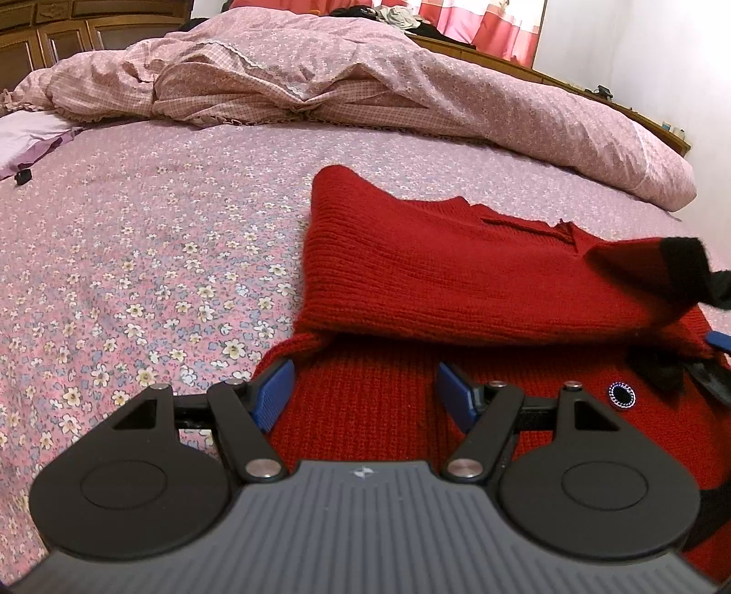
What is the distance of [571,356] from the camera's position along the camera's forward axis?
0.175 metres

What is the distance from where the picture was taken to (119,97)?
1.543 ft

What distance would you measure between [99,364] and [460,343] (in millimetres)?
185

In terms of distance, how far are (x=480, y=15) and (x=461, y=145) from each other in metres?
2.210

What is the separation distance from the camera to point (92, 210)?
24.8cm

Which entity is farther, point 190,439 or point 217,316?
point 217,316

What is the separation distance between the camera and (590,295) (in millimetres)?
186

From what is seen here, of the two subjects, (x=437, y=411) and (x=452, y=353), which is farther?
(x=452, y=353)

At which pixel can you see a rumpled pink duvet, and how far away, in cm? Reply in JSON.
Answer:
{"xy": [319, 77], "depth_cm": 51.2}

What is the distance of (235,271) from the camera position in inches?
8.39

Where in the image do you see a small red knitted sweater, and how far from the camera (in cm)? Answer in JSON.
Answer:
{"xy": [457, 273], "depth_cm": 18.5}

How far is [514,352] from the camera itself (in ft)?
0.565

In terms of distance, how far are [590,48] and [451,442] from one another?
316.2cm

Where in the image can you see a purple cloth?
(39,149)

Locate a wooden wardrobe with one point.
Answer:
[55,36]

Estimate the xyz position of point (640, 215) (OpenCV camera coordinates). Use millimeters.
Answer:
(568, -148, 526)

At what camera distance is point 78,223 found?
229 mm

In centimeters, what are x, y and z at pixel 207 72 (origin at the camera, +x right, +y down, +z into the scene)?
(-27.3, -37.0, 45.7)

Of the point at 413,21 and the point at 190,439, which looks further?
the point at 413,21

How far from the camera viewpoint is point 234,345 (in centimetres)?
16.7

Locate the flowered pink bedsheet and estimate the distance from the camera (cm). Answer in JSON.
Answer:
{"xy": [136, 255], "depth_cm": 20.7}

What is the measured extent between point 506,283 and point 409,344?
7.0 cm
